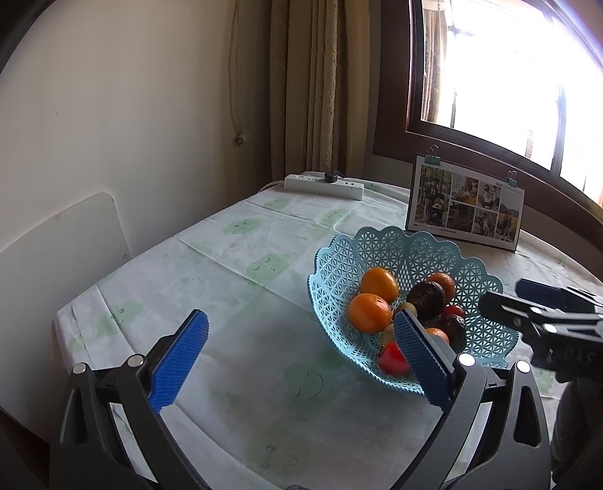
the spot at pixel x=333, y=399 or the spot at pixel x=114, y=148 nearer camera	spot at pixel x=333, y=399
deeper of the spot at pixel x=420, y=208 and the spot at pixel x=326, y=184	spot at pixel x=326, y=184
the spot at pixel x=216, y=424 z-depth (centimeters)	12.7
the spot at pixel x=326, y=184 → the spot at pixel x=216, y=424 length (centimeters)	49.0
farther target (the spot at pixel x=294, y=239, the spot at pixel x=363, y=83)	spot at pixel x=363, y=83
